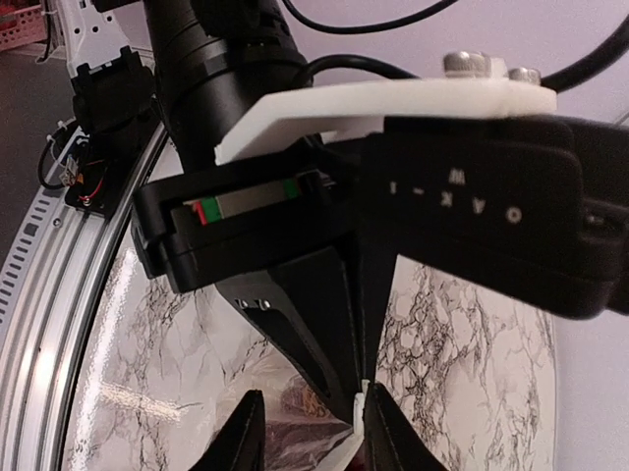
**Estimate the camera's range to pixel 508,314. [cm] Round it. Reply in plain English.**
Pixel 508,314 sits 47 cm from the camera.

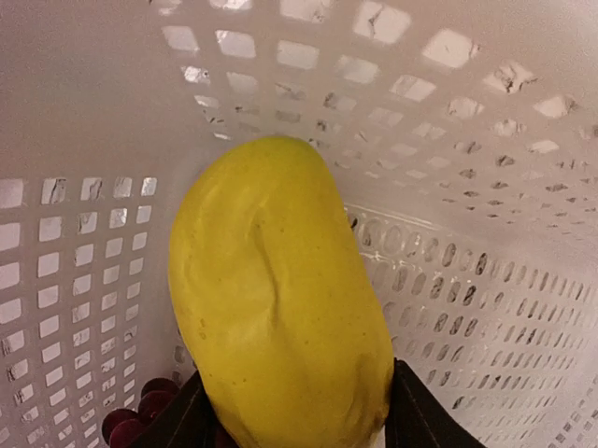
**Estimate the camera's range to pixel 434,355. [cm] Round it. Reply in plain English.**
Pixel 434,355 sits 14 cm from the camera.

